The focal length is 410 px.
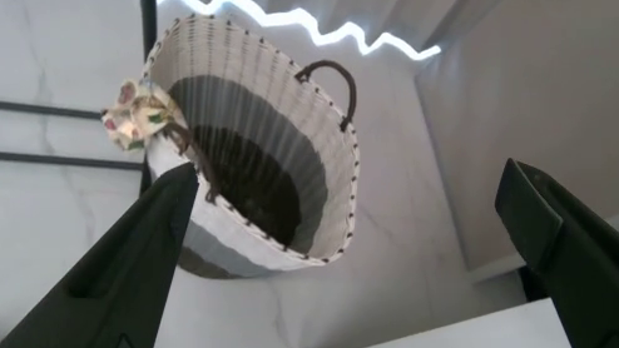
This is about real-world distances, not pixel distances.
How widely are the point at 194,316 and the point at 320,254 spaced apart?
42.6 cm

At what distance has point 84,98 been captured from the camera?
3.655ft

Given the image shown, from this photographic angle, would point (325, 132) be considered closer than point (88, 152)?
Yes

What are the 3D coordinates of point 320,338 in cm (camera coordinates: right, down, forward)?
(2.7, 42.1, 102.7)

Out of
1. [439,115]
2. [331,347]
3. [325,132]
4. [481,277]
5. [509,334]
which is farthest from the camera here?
[439,115]

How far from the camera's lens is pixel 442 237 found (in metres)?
1.291

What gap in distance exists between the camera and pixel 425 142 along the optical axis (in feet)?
4.816

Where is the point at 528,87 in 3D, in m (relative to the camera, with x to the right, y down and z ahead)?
(0.631, -0.251, 1.163)

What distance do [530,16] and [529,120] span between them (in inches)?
12.71

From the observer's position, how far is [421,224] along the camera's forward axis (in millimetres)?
1285

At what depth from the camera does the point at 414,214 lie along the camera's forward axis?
1293mm

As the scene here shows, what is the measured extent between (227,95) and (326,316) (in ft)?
1.998

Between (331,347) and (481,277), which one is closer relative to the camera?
(331,347)

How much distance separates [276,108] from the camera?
2.972ft

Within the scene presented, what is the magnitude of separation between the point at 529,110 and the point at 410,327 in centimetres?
70.0

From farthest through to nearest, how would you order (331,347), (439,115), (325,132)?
(439,115) > (331,347) > (325,132)

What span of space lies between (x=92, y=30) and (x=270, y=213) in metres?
0.766

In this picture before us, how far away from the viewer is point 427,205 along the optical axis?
133.1cm

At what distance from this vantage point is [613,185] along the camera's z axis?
908 millimetres

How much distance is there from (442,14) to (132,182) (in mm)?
1206

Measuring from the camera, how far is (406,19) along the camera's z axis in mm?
1521

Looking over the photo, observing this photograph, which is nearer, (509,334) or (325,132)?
(509,334)

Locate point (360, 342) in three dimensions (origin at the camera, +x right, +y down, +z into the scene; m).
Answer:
(0.133, 0.444, 1.057)
